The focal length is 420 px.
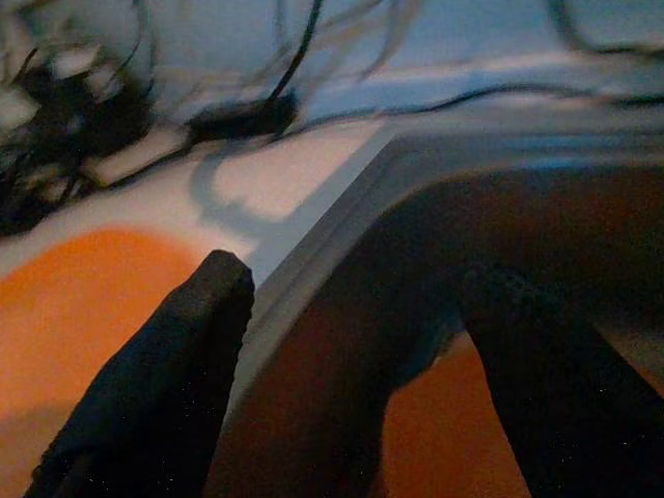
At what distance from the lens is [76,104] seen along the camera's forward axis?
1.793 feet

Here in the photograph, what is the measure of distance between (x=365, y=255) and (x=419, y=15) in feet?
0.793

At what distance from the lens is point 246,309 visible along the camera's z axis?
9.3cm

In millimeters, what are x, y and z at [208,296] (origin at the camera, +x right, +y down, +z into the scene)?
(-23, 11, 78)

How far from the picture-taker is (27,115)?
1.817ft

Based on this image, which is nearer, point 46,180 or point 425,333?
point 425,333

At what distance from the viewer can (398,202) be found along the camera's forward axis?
30.9cm

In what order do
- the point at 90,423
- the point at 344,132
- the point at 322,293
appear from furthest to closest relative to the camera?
the point at 344,132
the point at 322,293
the point at 90,423

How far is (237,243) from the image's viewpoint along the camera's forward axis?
1.026ft

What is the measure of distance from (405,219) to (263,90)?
0.280m

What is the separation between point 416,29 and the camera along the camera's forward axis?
38.8 centimetres

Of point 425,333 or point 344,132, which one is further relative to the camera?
point 344,132

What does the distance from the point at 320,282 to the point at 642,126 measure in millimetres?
260

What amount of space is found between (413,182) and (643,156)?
154 mm

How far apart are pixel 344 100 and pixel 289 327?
30.1cm

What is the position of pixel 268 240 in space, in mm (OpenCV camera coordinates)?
(-44, 3, 305)

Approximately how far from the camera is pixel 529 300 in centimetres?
7.9

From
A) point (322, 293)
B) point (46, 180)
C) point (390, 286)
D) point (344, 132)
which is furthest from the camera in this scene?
point (46, 180)

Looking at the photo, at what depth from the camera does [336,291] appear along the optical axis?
0.260 m

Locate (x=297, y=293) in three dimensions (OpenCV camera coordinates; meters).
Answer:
(-0.019, 0.034, 0.247)

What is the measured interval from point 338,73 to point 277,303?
0.299 meters

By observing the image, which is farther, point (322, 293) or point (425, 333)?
point (425, 333)

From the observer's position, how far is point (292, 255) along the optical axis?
279mm
